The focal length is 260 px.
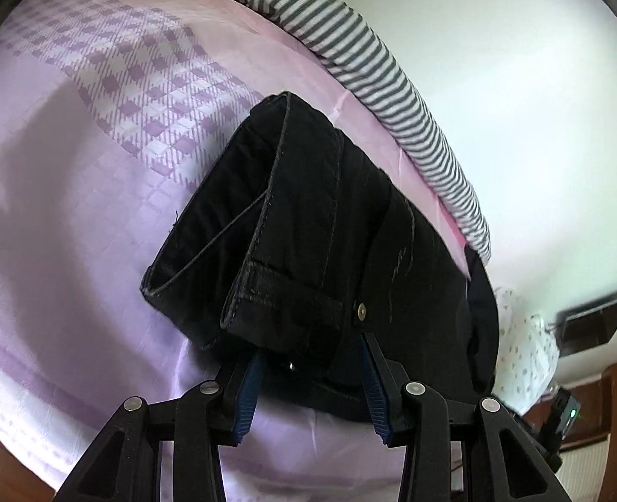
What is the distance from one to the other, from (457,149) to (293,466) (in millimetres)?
701

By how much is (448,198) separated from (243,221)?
527 mm

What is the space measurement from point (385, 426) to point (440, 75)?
24.73 inches

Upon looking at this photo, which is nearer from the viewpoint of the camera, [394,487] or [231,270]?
[231,270]

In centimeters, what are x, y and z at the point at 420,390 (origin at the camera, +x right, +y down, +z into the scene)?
(3.5, 4.3, 6.9)

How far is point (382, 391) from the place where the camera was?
0.238 feet

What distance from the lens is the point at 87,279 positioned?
8.4 cm

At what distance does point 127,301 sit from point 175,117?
0.117 meters

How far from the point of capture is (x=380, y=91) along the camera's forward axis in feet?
1.157

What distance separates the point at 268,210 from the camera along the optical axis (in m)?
0.107

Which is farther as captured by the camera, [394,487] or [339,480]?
[394,487]

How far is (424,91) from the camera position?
1.536ft

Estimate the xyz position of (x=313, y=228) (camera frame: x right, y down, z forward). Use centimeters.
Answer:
(0.2, -1.0, 11.4)

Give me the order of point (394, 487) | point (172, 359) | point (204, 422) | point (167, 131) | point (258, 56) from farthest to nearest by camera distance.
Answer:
point (258, 56)
point (394, 487)
point (167, 131)
point (172, 359)
point (204, 422)

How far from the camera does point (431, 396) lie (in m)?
0.066

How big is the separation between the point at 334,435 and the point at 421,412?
11.7cm

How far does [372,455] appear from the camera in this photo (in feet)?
0.538

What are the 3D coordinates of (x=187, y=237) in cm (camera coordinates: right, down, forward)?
(-5.5, -0.7, 11.1)

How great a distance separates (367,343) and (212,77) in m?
0.219

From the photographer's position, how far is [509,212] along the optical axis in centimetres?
65.2

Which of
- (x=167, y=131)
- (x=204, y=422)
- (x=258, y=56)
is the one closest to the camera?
(x=204, y=422)

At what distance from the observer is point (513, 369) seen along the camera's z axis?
80.1 cm

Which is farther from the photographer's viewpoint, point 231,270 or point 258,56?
point 258,56
